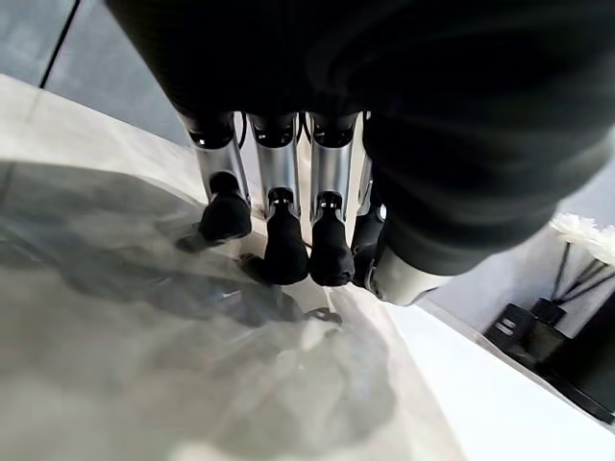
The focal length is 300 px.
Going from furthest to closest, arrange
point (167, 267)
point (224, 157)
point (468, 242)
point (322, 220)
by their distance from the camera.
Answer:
point (322, 220), point (224, 157), point (167, 267), point (468, 242)

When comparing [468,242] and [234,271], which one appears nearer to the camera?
[468,242]

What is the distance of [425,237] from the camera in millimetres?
66

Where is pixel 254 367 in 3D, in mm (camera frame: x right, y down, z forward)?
(-14, 27, 68)

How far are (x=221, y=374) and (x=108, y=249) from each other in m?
0.046

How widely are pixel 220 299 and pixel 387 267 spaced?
0.051 meters

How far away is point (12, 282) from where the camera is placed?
0.184 feet

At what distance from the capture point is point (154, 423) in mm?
47

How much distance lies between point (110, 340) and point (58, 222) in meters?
0.044

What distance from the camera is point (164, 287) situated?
7.6 cm

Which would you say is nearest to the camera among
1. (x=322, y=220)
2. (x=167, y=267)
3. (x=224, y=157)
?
(x=167, y=267)

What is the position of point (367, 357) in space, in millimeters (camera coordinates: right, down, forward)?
(18, 37, 101)

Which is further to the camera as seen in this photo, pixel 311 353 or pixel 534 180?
pixel 311 353

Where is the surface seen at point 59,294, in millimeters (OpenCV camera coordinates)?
(-49, 9, 58)

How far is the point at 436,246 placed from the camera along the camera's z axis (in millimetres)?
66

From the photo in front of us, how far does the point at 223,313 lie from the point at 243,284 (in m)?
0.019

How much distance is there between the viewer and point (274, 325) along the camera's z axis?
0.288 ft

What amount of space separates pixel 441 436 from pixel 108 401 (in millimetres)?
83

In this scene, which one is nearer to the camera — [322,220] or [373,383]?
[373,383]

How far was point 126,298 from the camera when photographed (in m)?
0.067

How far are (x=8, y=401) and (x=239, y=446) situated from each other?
3.3 cm

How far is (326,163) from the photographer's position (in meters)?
0.127

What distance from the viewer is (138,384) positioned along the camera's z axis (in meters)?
0.051
